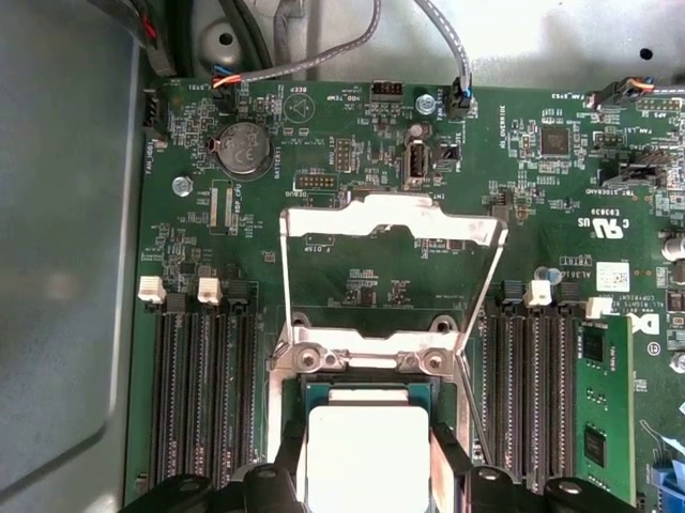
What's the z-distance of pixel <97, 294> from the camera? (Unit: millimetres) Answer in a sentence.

Measured from the camera, pixel <97, 294> is 143 millimetres away.

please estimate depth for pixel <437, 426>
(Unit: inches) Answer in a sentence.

Pixel <437, 426> sits 5.8 inches from the camera.

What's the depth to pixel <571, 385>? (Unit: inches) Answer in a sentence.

Seen from the camera, pixel <571, 385> lies at a depth of 6.1 inches.

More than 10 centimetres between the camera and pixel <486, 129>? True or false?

True

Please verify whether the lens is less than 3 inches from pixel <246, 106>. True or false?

False

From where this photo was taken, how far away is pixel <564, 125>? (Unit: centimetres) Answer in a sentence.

The depth of pixel <564, 125> is 16.8 centimetres.

